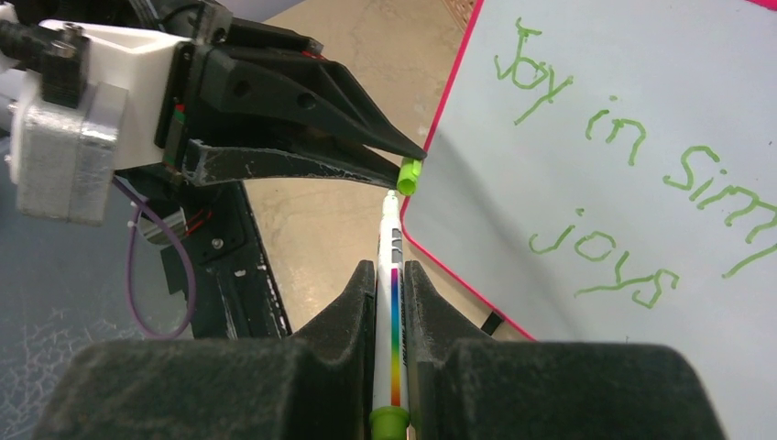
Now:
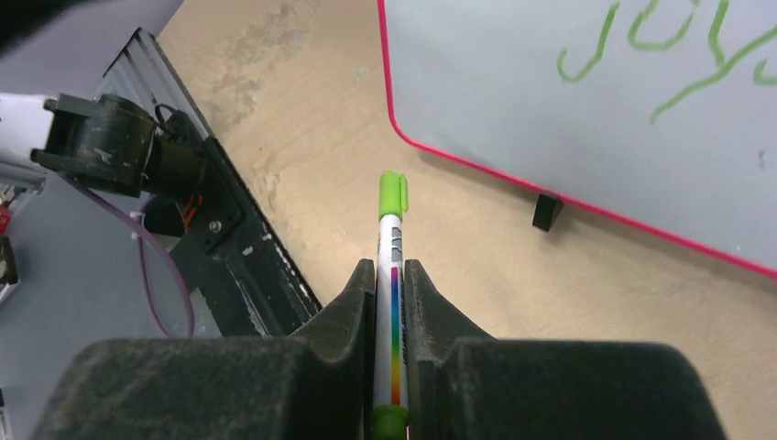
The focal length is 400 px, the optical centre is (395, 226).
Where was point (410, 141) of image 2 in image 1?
[408, 237]
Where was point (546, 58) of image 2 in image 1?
[524, 232]
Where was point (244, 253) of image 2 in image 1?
[236, 274]
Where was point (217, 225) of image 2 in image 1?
[219, 242]
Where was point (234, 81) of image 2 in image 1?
hidden
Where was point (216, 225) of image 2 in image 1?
[218, 243]
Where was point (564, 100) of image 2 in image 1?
[527, 261]
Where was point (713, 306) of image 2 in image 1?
hidden
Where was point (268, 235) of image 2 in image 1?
[263, 266]
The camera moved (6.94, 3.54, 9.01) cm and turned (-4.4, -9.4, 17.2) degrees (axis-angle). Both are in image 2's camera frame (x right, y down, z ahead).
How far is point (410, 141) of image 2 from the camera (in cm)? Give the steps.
In image 1: (408, 237)
Lens distortion: small
Without the rotation = (408, 237) rotated by (4.4, 9.4, -17.2) degrees = (472, 192)
Shift in x = 472 - 410 = 62 px
Pixels from centre = 472 - 395 = 77 px
Depth = (focal length * move right - pixels from centre * move ahead) / shift = (400 * 6.94 - 77 * 9.01) / 62 = (2776 - 693.77) / 62 = 2082.23 / 62 = 33.6 cm
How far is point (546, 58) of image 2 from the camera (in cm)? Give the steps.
In image 1: (524, 232)
Lens distortion: small
Without the rotation = (524, 232) rotated by (4.4, 9.4, -17.2) degrees = (592, 149)
Shift in y = 149 - 58 = 91 px
Pixels from centre = 149 - 226 = -77 px
Depth = (focal length * move down - pixels from centre * move ahead) / shift = (400 * 3.54 - (-77) * 9.01) / 91 = (1416 - (-693.77)) / 91 = 2109.77 / 91 = 23.2 cm
